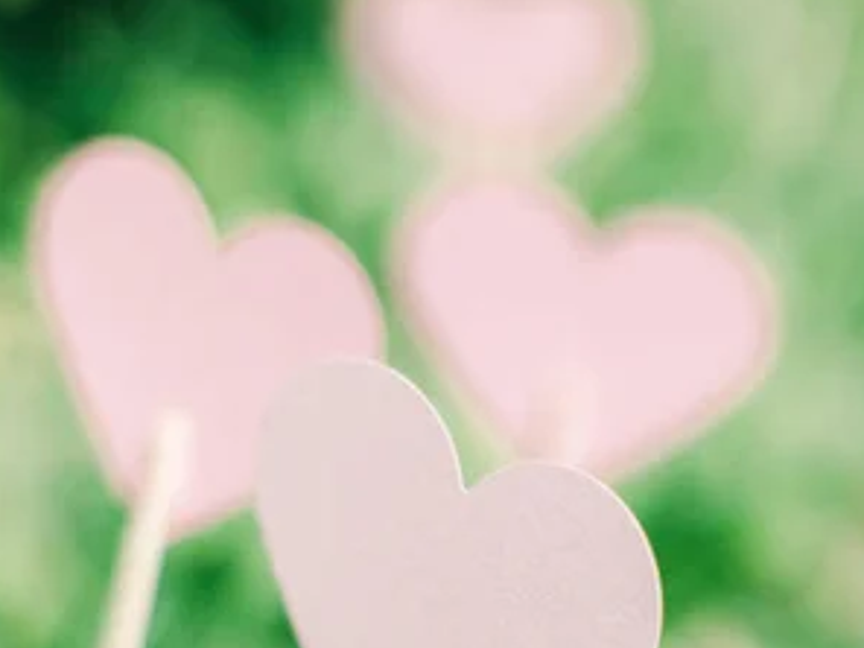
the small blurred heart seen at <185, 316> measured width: 7.5 cm
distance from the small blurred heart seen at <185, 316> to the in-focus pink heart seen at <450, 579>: 10.4 cm
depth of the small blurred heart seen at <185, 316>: 52.7 cm
